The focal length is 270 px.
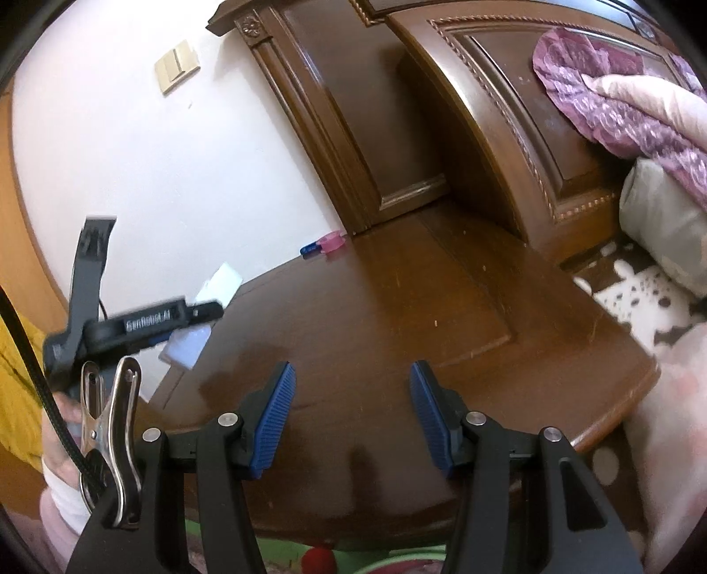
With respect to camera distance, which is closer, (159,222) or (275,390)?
(275,390)

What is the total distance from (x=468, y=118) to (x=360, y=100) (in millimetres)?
184

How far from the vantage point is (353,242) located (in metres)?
0.39

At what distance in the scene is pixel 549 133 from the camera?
0.18 m

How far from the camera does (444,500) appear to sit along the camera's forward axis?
8.1cm

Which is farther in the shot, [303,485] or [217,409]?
[217,409]

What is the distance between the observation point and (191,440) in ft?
0.21

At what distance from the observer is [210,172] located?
0.38 m

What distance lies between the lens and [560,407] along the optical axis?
0.09 m

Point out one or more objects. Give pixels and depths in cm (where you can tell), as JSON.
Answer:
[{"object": "beige switch plate", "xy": [177, 66]}, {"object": "carved wooden headboard", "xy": [508, 133], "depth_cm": 19.3}]

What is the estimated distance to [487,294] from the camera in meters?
0.17

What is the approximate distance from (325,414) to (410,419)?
5.2cm

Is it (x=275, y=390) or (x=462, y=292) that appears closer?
(x=275, y=390)

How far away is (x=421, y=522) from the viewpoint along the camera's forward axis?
7.6cm

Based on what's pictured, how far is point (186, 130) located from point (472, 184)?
0.46 metres

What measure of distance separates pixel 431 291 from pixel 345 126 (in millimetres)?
278

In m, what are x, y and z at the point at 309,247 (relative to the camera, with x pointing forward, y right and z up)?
(0.442, -0.075, 0.083)

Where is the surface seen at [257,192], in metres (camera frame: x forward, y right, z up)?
(0.404, -0.159, 0.173)
